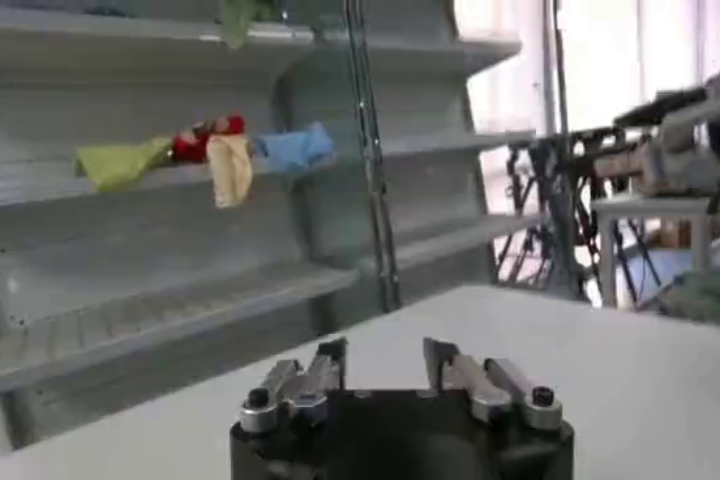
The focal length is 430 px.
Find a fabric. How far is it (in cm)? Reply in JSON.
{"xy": [115, 163], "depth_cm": 91.2}
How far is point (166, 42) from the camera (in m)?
1.028
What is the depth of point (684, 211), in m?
1.288
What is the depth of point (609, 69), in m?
3.086
